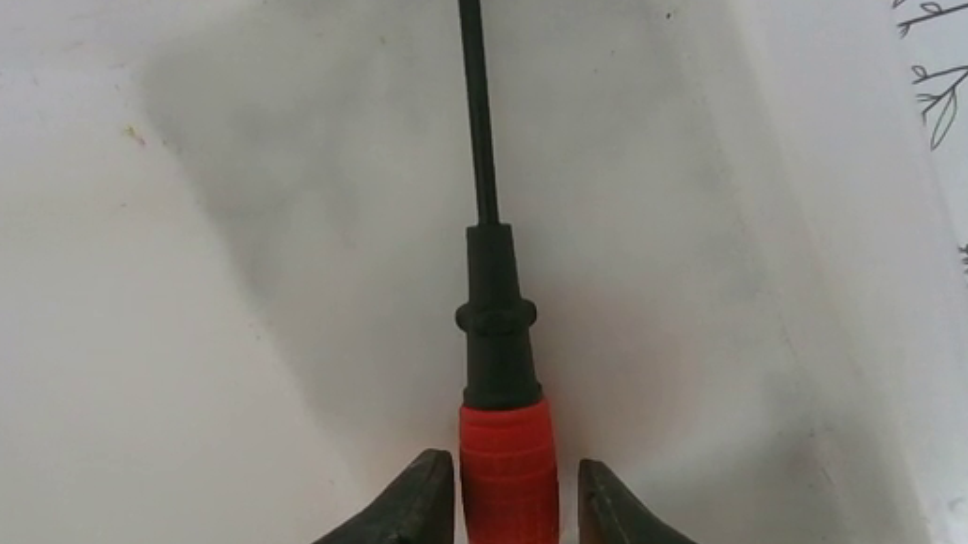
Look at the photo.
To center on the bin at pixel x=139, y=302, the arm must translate left.
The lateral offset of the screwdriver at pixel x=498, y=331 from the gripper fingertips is 0.3 cm to the left.
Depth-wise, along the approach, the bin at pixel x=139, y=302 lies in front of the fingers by 3.5 cm.
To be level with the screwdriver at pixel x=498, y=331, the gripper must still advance 0.8 cm.
